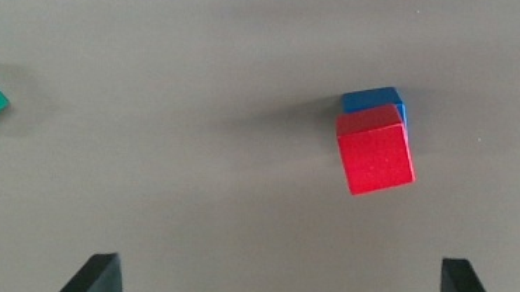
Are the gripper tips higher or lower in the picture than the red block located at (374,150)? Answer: Lower
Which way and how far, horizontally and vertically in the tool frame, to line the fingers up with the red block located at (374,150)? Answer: Right by 5.2 cm / down by 2.6 cm
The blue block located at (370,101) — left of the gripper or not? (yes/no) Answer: No
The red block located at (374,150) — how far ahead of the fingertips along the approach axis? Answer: 23.2 cm
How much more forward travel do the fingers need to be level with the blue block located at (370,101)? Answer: 29.7 cm
